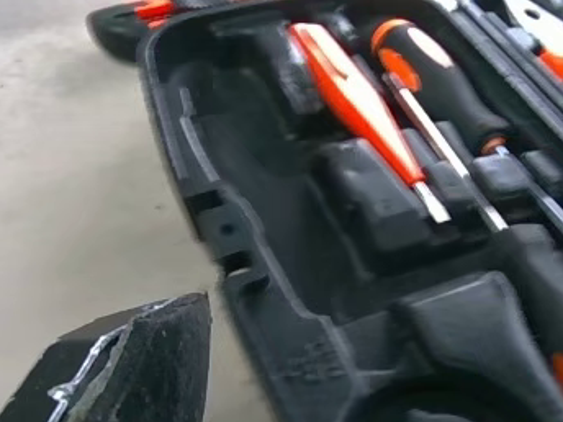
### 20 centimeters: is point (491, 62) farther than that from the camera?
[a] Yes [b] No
a

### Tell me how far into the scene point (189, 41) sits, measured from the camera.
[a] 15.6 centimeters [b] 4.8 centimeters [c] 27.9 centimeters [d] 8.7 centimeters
c

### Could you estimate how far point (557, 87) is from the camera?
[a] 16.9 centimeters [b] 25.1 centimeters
b

